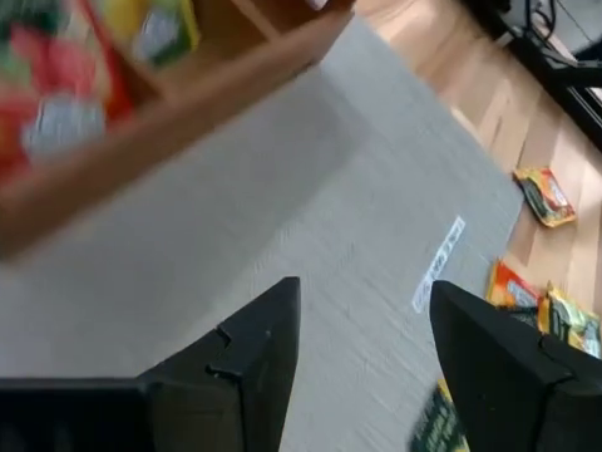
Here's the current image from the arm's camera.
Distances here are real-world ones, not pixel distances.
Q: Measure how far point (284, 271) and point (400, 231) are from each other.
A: 9.7 centimeters
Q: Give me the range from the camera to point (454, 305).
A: 8.7 centimeters
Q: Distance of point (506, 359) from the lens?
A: 6.7 centimeters
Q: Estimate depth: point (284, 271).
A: 22.4 centimeters
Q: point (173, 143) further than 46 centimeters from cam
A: no
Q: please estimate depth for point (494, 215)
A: 33.8 centimeters
